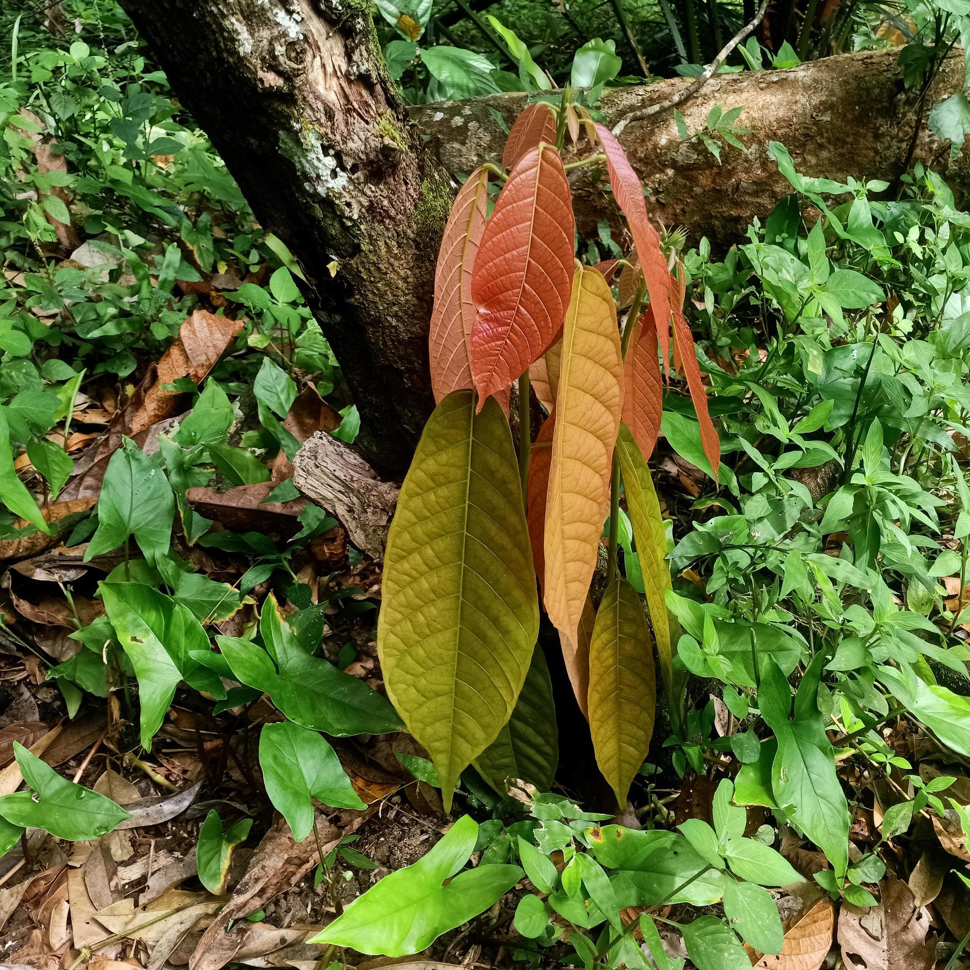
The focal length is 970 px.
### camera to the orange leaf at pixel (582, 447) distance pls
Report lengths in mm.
around 682 mm

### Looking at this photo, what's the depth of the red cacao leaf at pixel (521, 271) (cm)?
around 64.0 cm

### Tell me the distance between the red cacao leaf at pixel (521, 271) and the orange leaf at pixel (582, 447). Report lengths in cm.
around 12.7 cm

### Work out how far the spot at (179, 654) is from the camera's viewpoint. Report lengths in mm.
around 848 mm

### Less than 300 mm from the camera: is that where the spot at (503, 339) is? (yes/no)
no

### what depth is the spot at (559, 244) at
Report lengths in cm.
around 64.8 cm

